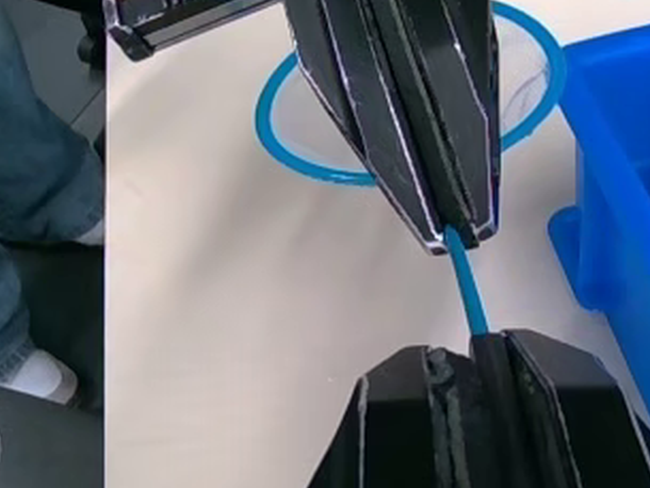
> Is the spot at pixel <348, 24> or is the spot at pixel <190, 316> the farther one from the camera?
the spot at pixel <190, 316>
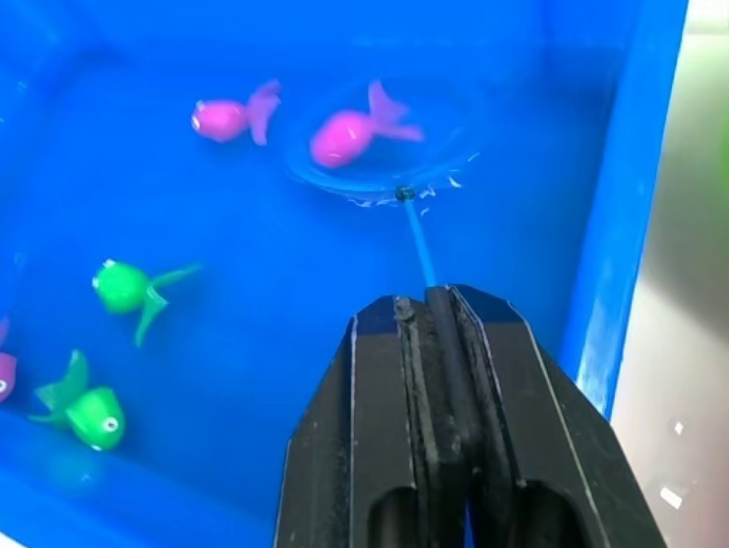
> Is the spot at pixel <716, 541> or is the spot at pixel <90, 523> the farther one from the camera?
the spot at pixel <716, 541>
